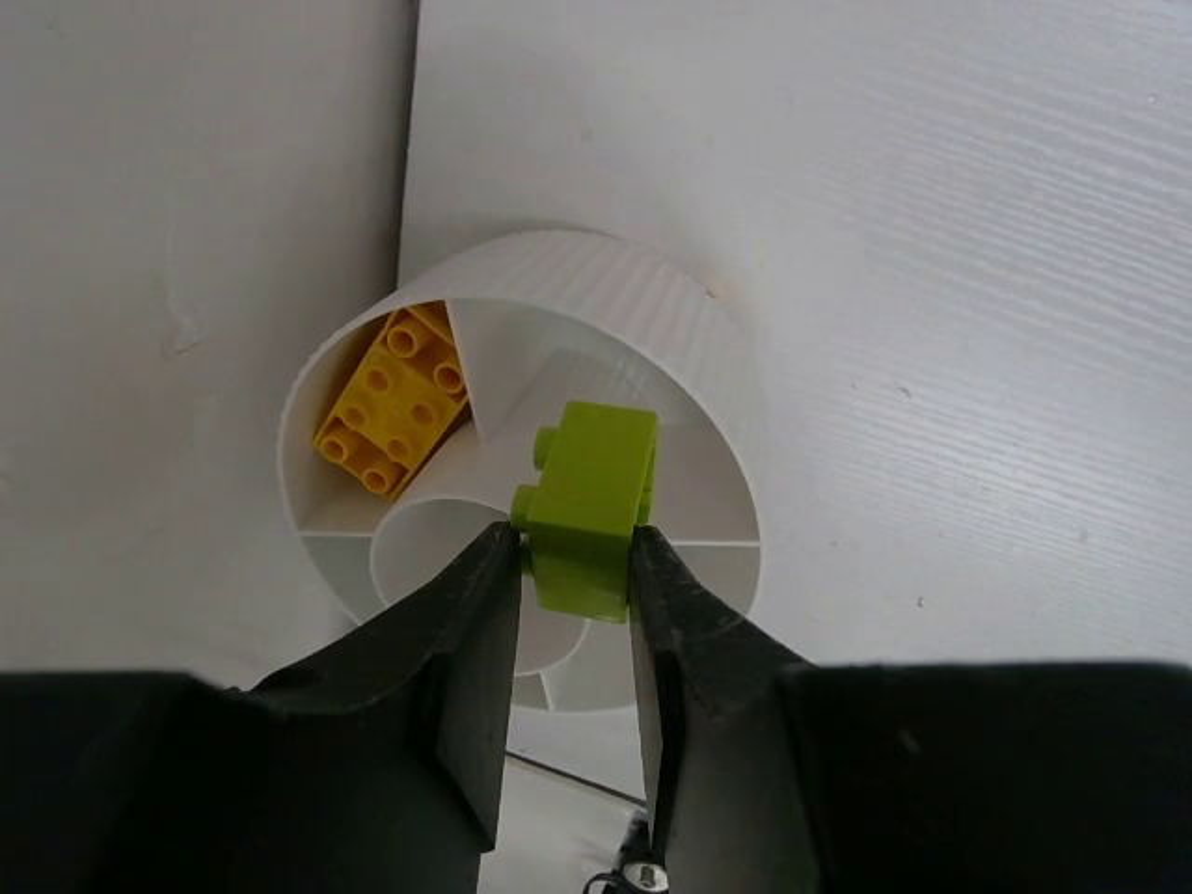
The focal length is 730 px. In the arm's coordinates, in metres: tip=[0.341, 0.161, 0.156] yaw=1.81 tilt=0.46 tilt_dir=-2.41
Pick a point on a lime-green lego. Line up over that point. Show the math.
Lime-green lego: pixel (578, 520)
Where the gripper would land: (572, 536)
Offset right in the picture ≈ 0.005 m
Offset up in the picture ≈ 0.013 m
Picture right, in the arm's axes = (cos(yaw), sin(yaw)) = (cos(1.81), sin(1.81)) = (-0.237, 0.972)
Picture up, in the arm's axes = (-sin(yaw), cos(yaw)) = (-0.972, -0.237)
Move = offset right · picture right + offset up · picture up = 0.005 · (-0.237, 0.972) + 0.013 · (-0.972, -0.237) = (-0.014, 0.002) m
Goal = tip + move = (0.341, 0.161) + (-0.014, 0.002) = (0.327, 0.163) m
Length of the move = √((-0.014)² + 0.002²) = 0.014 m
Lined up before the move (within 0.02 m)? 0.014 < 0.02, so yes
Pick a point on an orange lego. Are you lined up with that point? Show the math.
Orange lego: pixel (403, 399)
Where the gripper would land: (572, 536)
Offset right in the picture ≈ -0.073 m
Offset up in the picture ≈ -0.005 m (measured parallel to the ground, though from here the point appears above the landing spot)
Picture right, in the arm's axes = (cos(yaw), sin(yaw)) = (cos(1.81), sin(1.81)) = (-0.237, 0.972)
Picture up, in the arm's axes = (-sin(yaw), cos(yaw)) = (-0.972, -0.237)
Move = offset right · picture right + offset up · picture up = -0.073 · (-0.237, 0.972) + (-0.005) · (-0.972, -0.237) = (0.022, -0.070) m
Goal = tip + move = (0.341, 0.161) + (0.022, -0.070) = (0.363, 0.091) m
Length of the move = √(0.022² + (-0.070)²) = 0.073 m
Lined up (within 0.02 m)? 0.073 ≥ 0.02, so no
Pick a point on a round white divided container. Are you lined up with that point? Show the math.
Round white divided container: pixel (565, 302)
Where the gripper would land: (572, 536)
Offset right in the picture ≈ -0.021 m
Offset up in the picture ≈ 0.029 m
Picture right, in the arm's axes = (cos(yaw), sin(yaw)) = (cos(1.81), sin(1.81)) = (-0.237, 0.972)
Picture up, in the arm's axes = (-sin(yaw), cos(yaw)) = (-0.972, -0.237)
Move = offset right · picture right + offset up · picture up = -0.021 · (-0.237, 0.972) + 0.029 · (-0.972, -0.237) = (-0.023, -0.027) m
Goal = tip + move = (0.341, 0.161) + (-0.023, -0.027) = (0.318, 0.134) m
Length of the move = √((-0.023)² + (-0.027)²) = 0.035 m
Lined up (within 0.02 m)? 0.035 ≥ 0.02, so no
